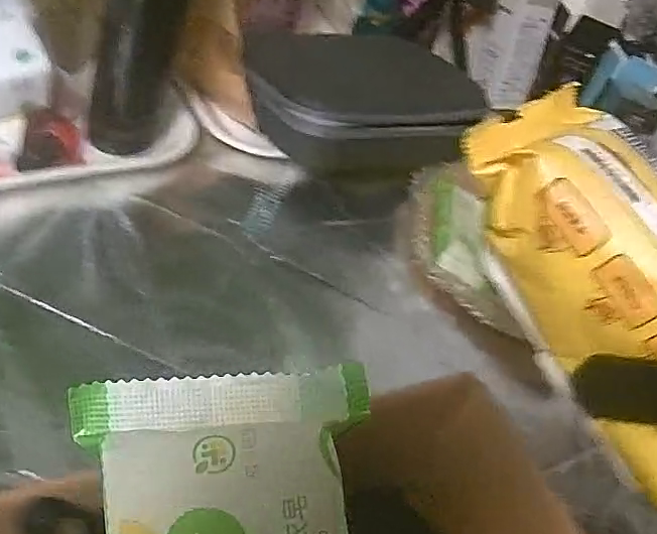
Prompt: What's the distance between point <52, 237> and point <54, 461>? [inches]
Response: 7.1

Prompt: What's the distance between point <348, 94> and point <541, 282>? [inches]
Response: 17.0

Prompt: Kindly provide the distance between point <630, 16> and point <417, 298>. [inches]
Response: 21.3

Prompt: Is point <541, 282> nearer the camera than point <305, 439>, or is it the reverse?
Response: point <305, 439>

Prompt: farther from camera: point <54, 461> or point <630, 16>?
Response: point <630, 16>

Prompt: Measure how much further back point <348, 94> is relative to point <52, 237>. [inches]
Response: 3.7

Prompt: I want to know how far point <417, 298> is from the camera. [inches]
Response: 23.3

